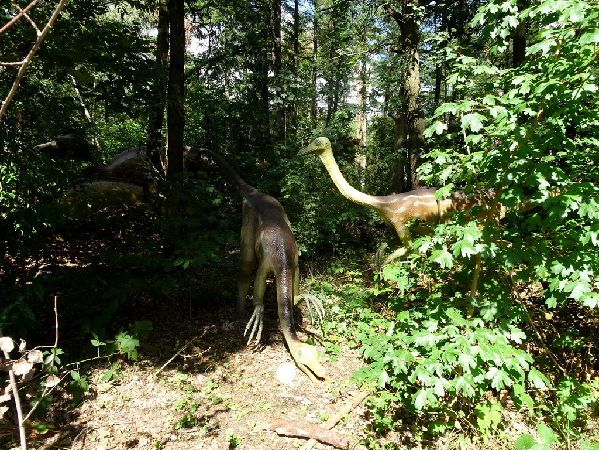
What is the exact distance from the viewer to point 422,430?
9.83 ft

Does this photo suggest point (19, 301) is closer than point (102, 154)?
Yes

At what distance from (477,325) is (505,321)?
0.24 meters

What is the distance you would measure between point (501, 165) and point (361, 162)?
16048 millimetres

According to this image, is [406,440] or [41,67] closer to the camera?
[406,440]

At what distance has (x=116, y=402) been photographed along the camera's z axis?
9.94ft

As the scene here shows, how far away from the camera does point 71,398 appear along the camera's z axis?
2961 millimetres

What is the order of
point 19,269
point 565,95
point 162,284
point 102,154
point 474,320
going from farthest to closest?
1. point 102,154
2. point 19,269
3. point 162,284
4. point 474,320
5. point 565,95

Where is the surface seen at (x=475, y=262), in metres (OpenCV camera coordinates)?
(1.82, 0.39, 3.41)

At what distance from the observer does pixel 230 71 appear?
45.6 ft

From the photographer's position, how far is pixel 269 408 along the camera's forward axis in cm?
321

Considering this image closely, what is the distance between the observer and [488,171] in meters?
2.72

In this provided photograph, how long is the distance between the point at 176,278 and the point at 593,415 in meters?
4.92

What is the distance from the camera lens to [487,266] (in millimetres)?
3521

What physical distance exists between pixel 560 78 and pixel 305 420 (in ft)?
11.3

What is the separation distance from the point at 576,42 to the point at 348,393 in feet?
11.9

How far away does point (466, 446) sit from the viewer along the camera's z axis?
2.81m

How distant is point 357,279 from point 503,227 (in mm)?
2483

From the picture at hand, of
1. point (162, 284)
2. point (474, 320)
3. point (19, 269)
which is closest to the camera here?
point (474, 320)

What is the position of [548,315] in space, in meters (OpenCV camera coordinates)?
(3.60, 1.30, 4.74)

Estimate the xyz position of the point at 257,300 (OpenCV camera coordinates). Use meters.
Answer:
(-0.52, 0.91, 4.00)

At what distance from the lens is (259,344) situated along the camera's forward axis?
4246mm

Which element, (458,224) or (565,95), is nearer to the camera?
(565,95)
